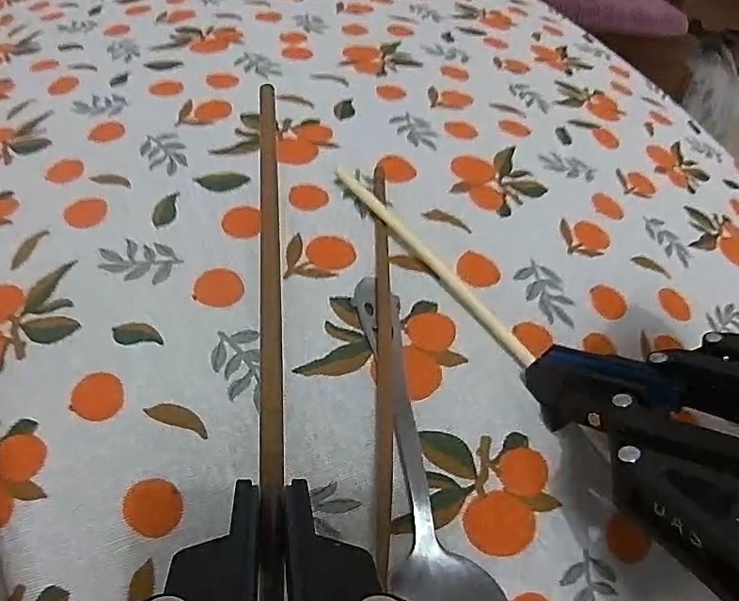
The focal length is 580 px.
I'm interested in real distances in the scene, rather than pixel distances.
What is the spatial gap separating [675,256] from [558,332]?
0.113m

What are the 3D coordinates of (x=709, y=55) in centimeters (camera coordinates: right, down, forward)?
(100.3, -71.3, 135.1)

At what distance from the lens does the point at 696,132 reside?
1.344 feet

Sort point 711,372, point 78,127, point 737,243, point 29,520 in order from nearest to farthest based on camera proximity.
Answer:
point 29,520 → point 711,372 → point 78,127 → point 737,243

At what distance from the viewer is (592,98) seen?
1.314 ft

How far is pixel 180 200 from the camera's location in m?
0.263

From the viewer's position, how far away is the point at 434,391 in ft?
0.717

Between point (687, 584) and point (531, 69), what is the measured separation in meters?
0.364

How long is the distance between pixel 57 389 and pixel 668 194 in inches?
14.16

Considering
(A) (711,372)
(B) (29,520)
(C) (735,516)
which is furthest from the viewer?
(A) (711,372)

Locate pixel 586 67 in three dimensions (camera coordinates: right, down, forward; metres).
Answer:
(0.188, -0.196, 0.437)

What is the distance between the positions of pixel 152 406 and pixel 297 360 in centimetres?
5.7

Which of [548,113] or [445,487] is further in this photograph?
[548,113]

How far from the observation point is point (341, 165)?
29.6 cm

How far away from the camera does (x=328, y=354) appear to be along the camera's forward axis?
221 millimetres

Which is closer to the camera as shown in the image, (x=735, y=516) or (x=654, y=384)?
(x=735, y=516)

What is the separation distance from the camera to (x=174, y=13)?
1.317ft

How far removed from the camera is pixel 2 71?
1.092 feet

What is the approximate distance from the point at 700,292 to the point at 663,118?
0.636 ft

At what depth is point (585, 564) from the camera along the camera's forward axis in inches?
7.21

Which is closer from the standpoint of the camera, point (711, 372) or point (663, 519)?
point (663, 519)

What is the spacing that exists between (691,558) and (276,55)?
1.194 feet

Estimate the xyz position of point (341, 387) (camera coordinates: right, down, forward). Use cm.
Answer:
(-1.0, 3.2, 21.3)
